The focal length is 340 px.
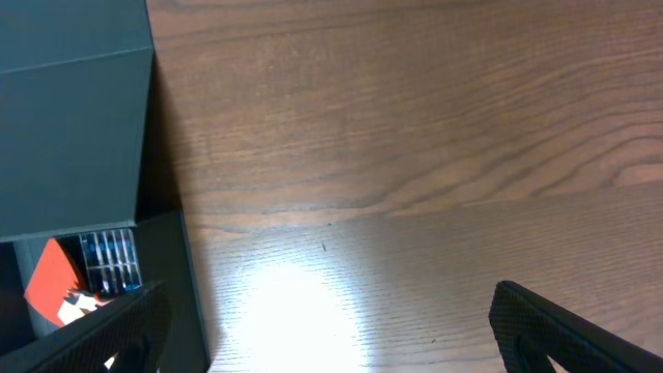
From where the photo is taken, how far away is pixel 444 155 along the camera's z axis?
33.2 cm

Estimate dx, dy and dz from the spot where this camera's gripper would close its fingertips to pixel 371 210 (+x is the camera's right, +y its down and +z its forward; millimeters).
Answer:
(44, -9, 248)

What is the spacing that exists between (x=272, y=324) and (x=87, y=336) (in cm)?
32.3

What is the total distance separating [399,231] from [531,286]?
0.484 ft

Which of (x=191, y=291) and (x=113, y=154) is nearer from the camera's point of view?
(x=113, y=154)

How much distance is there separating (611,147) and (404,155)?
7.84 inches

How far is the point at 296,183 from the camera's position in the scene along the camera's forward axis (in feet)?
1.13

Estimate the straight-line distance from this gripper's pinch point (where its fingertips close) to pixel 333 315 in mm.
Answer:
282

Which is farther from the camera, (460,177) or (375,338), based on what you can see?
(375,338)

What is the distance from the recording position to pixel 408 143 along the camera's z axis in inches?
13.11

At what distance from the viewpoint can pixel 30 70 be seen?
34.5 cm

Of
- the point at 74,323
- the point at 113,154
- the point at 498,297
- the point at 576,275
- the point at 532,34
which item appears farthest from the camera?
the point at 576,275

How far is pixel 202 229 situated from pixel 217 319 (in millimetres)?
101

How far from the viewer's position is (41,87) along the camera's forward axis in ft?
1.10

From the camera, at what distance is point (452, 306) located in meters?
0.35

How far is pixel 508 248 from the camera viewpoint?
33.8 centimetres

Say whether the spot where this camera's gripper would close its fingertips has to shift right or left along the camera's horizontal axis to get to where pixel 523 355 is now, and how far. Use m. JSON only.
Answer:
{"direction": "right", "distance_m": 0.048}

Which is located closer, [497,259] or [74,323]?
[74,323]

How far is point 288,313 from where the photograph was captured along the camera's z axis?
1.179 feet

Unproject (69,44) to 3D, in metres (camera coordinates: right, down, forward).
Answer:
(-0.265, -0.144, 0.341)

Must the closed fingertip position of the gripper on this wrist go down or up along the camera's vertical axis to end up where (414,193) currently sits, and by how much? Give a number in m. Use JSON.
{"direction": "up", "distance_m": 0.027}

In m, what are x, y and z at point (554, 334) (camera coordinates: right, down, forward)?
(0.048, 0.031, 0.070)

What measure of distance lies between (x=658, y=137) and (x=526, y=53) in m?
0.15

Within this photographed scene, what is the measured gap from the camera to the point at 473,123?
1.074 ft

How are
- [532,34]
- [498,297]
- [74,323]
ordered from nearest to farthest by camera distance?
[74,323], [498,297], [532,34]

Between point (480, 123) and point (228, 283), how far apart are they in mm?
306

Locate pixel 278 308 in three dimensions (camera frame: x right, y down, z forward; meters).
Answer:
(-0.054, 0.132, 0.359)
